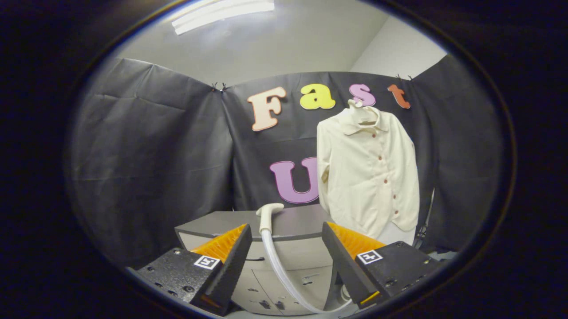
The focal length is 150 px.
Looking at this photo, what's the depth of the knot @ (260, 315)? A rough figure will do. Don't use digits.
can't see any knot

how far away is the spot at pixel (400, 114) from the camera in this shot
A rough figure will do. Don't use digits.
eighty-one centimetres

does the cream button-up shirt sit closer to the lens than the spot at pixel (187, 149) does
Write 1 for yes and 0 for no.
1

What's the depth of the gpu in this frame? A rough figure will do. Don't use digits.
gpu not found

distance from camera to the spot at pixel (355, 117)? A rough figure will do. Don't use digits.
fifty centimetres

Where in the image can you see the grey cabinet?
(288, 266)

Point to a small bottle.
small bottle not found

